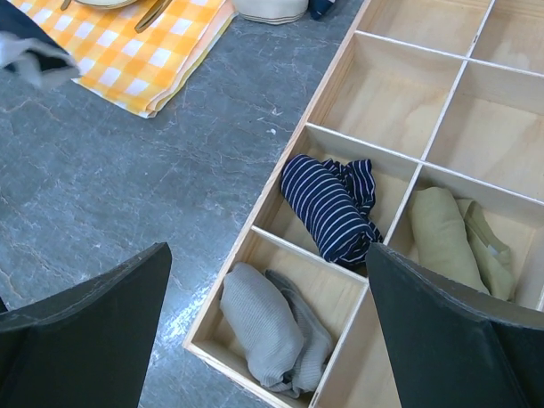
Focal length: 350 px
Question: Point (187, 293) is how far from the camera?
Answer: Point (187, 293) sits about 13.7 inches away.

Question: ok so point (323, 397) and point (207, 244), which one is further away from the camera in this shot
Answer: Point (207, 244) is deeper.

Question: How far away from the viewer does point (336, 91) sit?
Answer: The depth is 14.4 inches.

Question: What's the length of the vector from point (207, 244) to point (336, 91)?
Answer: Best guess: 8.2 inches.

